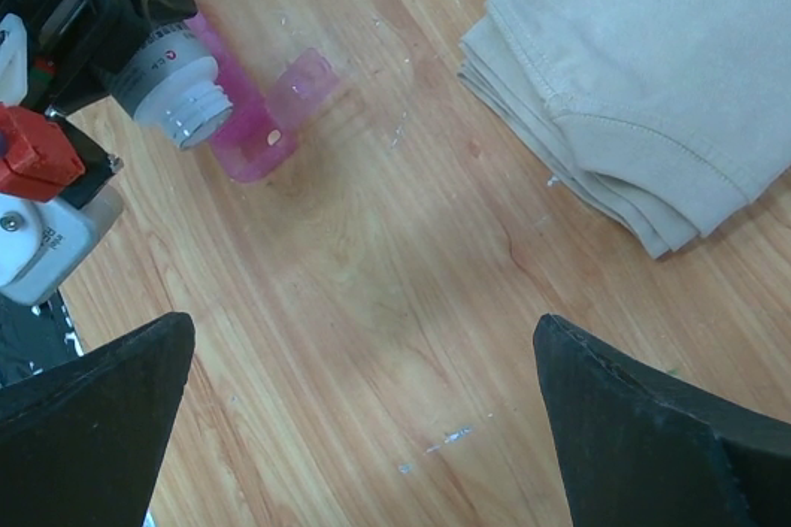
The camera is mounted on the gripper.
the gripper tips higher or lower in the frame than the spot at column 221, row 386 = higher
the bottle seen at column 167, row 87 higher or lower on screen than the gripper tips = higher
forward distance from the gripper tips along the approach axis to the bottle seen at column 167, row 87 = 15.0 centimetres
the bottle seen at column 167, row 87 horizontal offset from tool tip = left: 9.5 centimetres
